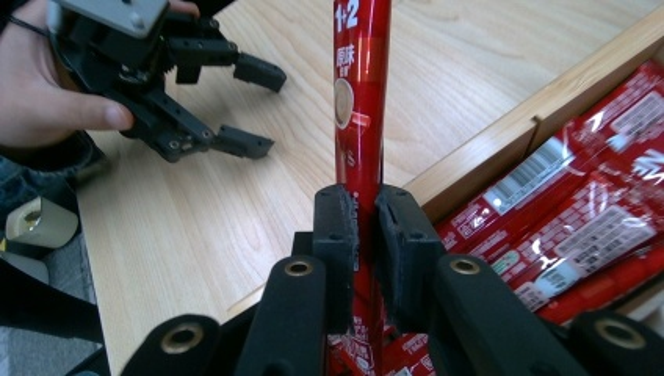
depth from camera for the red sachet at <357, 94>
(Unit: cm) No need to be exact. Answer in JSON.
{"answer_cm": 9}
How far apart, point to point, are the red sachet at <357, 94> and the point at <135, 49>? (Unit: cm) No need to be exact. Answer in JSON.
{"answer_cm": 17}
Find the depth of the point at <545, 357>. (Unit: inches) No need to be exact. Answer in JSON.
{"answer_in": 2}
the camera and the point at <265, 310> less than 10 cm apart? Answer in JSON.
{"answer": true}
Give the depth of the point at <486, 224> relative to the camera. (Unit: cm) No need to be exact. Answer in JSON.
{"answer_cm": 13}
